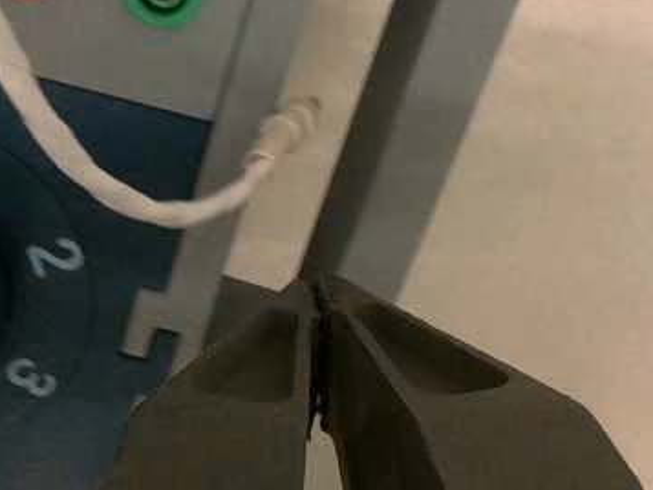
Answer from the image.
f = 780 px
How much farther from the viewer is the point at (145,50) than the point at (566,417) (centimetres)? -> 4.9 centimeters
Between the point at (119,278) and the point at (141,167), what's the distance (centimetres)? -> 2.6 centimeters
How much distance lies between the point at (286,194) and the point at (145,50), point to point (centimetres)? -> 11.6 centimeters
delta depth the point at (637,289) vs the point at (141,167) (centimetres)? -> 14.1 centimeters
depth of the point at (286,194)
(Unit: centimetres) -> 24.7 centimeters
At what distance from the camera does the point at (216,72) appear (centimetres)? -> 13.9 centimeters
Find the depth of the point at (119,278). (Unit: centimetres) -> 15.7 centimeters
